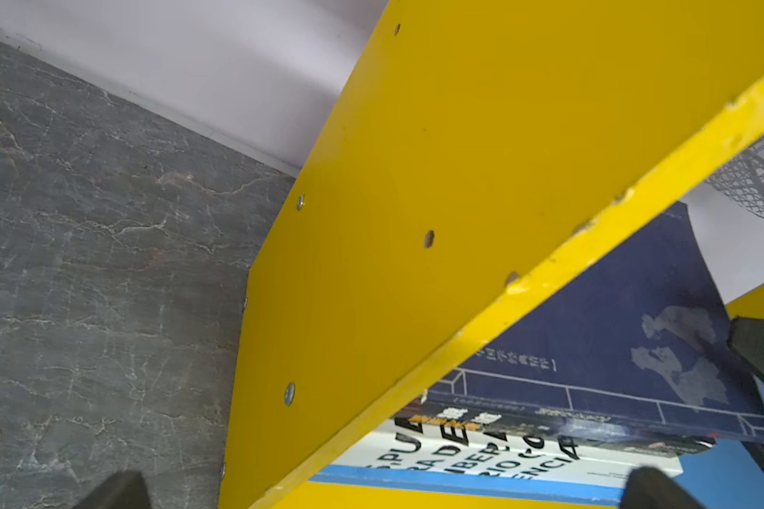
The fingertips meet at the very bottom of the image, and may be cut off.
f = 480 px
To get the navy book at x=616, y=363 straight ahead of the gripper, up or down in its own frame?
down

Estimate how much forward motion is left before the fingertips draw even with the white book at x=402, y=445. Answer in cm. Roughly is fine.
roughly 9 centimeters

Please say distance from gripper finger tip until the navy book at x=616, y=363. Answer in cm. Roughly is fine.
roughly 17 centimeters

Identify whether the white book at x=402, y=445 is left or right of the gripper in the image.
right

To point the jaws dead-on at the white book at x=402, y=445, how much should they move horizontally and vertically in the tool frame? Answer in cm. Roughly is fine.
right: 1 centimeter, down: 9 centimeters

